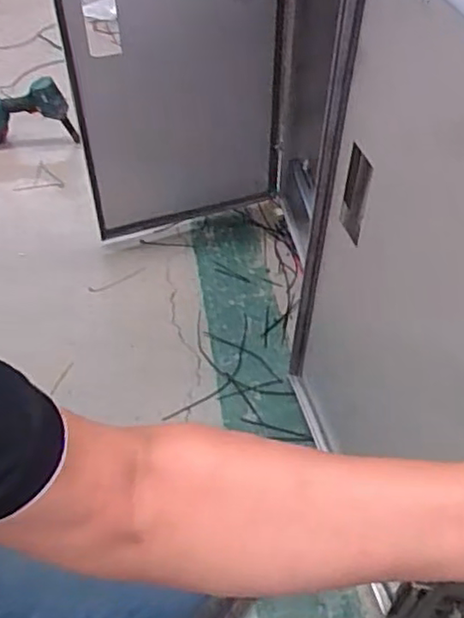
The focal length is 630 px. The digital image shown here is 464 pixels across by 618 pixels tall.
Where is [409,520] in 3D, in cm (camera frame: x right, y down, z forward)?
(9.9, 11.8, 35.9)

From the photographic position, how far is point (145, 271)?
1367 mm

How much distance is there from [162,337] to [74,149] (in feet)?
2.122

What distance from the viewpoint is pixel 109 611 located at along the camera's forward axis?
0.472 metres

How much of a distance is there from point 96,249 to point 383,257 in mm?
802

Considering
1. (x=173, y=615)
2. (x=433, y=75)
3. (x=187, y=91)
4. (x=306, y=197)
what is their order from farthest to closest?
(x=306, y=197), (x=187, y=91), (x=433, y=75), (x=173, y=615)

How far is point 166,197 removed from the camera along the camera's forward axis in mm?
1429

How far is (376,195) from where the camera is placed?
0.749 m

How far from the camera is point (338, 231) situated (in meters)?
0.853

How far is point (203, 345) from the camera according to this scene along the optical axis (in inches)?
49.35

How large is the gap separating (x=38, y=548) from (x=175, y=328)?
0.906 metres

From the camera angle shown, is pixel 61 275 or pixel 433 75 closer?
pixel 433 75

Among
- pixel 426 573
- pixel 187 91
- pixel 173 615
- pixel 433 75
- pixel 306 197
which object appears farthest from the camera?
pixel 306 197

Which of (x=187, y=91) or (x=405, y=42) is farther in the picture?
(x=187, y=91)

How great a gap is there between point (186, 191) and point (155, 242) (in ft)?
0.450

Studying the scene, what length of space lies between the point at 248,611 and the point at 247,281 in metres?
0.642

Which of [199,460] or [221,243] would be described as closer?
[199,460]

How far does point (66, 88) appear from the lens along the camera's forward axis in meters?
1.894

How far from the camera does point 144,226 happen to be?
1431 millimetres

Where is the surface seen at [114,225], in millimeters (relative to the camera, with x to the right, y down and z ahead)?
(-263, -189, 1423)

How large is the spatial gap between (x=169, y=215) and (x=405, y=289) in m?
0.778

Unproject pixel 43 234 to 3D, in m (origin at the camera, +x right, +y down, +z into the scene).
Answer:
(-0.431, -0.172, 1.462)

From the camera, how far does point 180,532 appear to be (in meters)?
0.381
